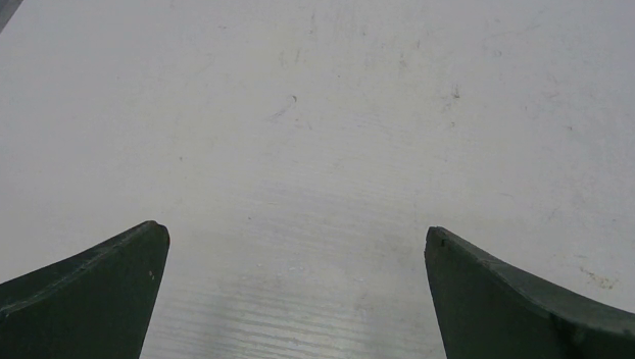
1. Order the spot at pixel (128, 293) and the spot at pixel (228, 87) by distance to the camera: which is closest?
It's the spot at pixel (128, 293).
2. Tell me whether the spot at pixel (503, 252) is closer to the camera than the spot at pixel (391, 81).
Yes
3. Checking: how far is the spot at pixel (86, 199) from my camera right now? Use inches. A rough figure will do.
Roughly 9 inches.
